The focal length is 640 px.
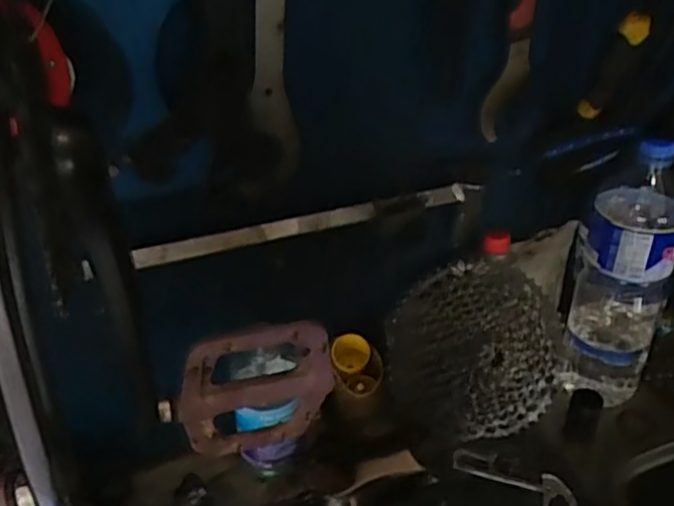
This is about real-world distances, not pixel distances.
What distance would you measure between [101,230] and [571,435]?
0.587 m

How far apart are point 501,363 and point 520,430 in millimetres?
95

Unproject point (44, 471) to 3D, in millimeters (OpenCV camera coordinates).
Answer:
(-116, 87, 253)

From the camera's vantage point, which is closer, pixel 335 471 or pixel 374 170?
pixel 335 471

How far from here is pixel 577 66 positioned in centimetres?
66.8

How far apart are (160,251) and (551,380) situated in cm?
44.7

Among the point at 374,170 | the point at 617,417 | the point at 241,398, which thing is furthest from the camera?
the point at 374,170

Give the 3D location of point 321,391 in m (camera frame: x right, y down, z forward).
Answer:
(-0.010, 0.090, 0.416)

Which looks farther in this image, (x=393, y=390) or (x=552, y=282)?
(x=552, y=282)

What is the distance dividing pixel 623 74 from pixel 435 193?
24.6 cm

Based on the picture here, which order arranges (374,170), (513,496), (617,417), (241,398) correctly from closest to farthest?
1. (241,398)
2. (513,496)
3. (617,417)
4. (374,170)

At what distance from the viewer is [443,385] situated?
0.676m

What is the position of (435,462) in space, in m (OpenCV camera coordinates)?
(0.101, 0.214, 0.651)

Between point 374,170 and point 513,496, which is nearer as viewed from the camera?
point 513,496

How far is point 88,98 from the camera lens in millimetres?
469

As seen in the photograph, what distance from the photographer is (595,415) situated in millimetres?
673

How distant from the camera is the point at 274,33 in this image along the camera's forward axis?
1.718 ft

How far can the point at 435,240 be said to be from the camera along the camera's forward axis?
0.680 metres

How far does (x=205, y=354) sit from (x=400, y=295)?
0.347m

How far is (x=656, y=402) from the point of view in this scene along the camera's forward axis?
0.739 m

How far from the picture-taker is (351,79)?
2.266ft

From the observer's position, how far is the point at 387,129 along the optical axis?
746 mm

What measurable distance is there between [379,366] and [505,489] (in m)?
0.176
